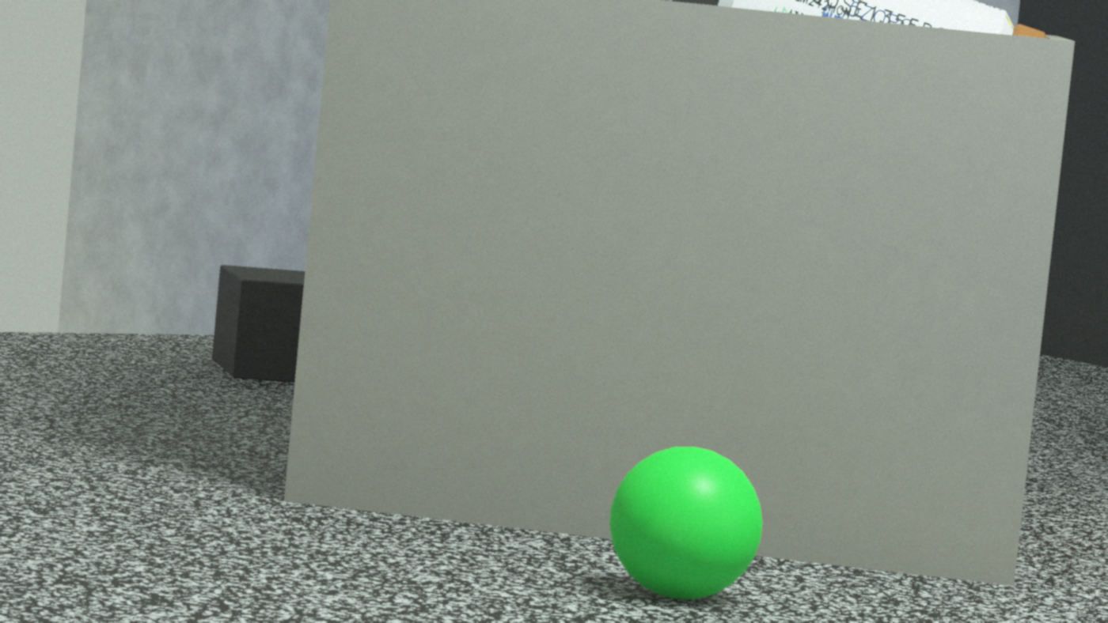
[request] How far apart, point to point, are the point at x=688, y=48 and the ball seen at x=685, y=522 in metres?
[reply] 0.23 m
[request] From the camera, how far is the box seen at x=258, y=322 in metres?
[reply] 1.88 m
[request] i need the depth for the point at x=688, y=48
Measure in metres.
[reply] 1.45 m
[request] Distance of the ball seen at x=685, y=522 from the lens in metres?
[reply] 1.31 m
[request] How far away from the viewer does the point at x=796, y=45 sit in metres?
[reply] 1.44 m
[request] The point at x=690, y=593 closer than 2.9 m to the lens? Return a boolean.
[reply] true
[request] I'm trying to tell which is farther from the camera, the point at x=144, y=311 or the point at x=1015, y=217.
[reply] the point at x=144, y=311
